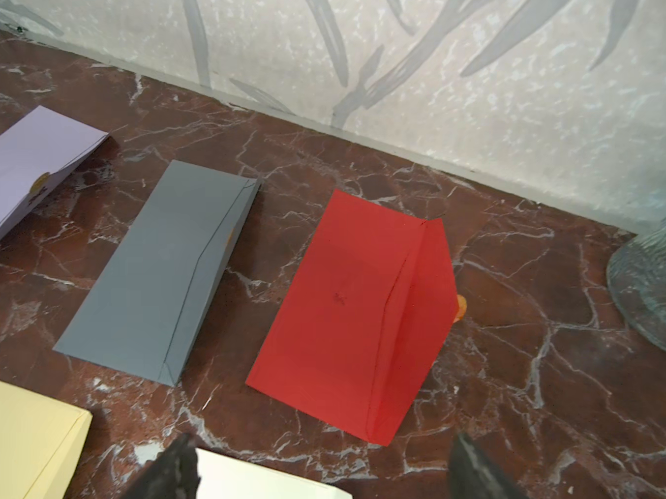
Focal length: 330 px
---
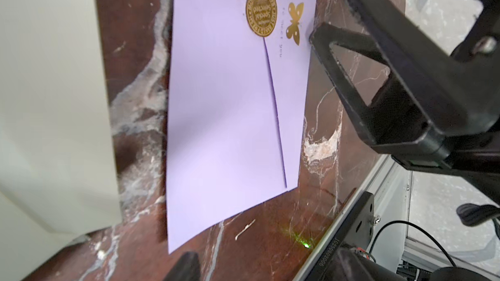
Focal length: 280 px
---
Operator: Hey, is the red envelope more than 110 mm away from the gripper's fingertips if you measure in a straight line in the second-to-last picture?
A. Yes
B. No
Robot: A. Yes
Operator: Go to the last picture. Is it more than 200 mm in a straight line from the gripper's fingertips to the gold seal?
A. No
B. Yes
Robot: A. No
